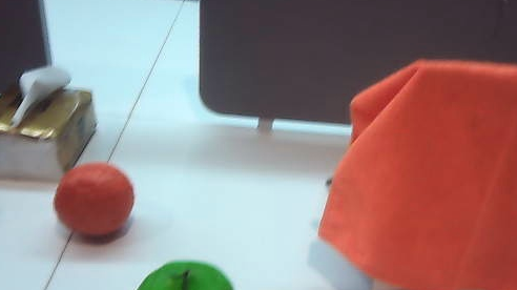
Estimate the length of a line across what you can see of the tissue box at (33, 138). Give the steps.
Physical span ~ 8.9 cm
Edge pixels: (32, 179), (35, 105)
Span in the image = sqrt((35 - 32)**2 + (179 - 105)**2) = 74 px
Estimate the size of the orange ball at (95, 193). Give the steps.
Physical span ~ 7.2 cm
Edge pixels: (82, 233), (106, 163)
Span in the image = sqrt((106 - 82)**2 + (233 - 163)**2) = 74 px
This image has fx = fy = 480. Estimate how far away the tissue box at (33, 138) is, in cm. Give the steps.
Distance from the camera = focal length * physical span / span in the image = 480 * 8.9 / 74 = 57.7 cm
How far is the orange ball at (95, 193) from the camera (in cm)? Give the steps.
Distance from the camera = focal length * physical span / span in the image = 480 * 7.2 / 74 = 46.7 cm
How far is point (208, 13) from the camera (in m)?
0.63
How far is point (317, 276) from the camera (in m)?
0.49
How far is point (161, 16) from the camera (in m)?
1.15
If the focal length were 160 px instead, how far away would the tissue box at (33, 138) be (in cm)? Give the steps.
Distance from the camera = focal length * physical span / span in the image = 160 * 8.9 / 74 = 19.2 cm
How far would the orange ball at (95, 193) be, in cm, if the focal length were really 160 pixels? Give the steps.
Distance from the camera = focal length * physical span / span in the image = 160 * 7.2 / 74 = 15.6 cm
